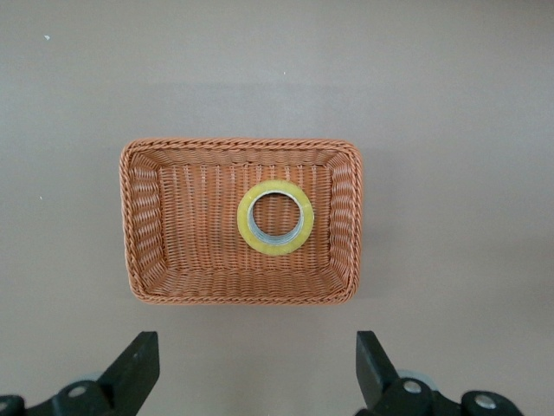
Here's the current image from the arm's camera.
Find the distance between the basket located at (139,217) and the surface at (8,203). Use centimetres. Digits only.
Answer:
23.0
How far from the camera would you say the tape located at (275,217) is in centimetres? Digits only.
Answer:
54.2
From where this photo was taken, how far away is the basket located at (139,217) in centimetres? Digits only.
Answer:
49.9
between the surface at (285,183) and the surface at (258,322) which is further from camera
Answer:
surface at (258,322)
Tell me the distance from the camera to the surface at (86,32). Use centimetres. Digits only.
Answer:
50.1
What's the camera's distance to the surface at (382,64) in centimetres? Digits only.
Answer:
51.3
